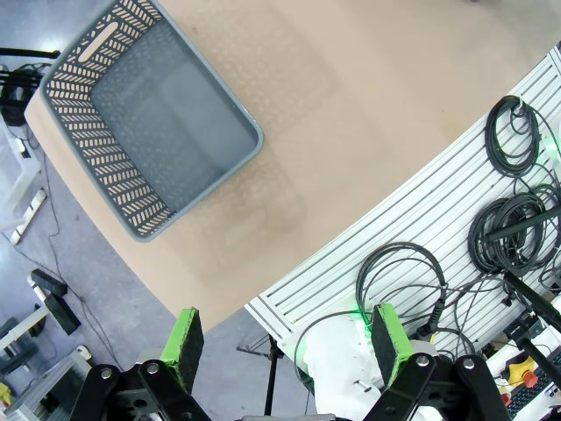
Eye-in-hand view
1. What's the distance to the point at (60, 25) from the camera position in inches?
approx. 49.1 in
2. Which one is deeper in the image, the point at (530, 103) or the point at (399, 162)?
the point at (530, 103)
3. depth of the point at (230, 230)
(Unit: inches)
approx. 20.3 in
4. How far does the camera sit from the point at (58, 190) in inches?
approx. 57.4 in
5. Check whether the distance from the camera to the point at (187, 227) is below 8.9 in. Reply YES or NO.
NO
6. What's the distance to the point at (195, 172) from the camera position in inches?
approx. 19.5 in
